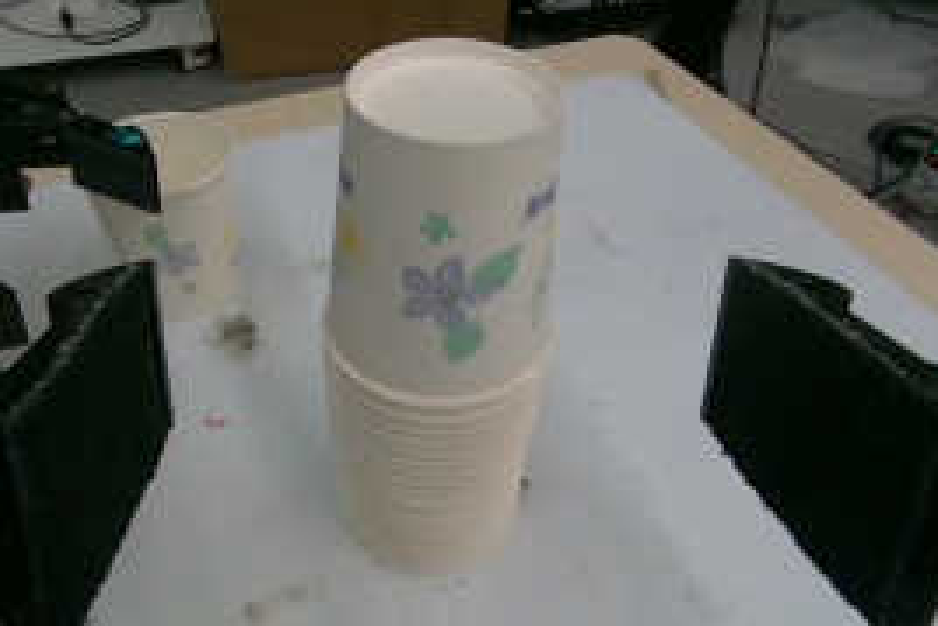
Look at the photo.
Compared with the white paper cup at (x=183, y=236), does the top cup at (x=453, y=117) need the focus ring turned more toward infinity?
No

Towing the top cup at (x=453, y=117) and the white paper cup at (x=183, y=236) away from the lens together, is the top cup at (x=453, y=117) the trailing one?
Yes

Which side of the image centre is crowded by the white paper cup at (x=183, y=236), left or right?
Left

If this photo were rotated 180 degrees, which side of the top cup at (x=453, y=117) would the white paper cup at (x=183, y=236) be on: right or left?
Right

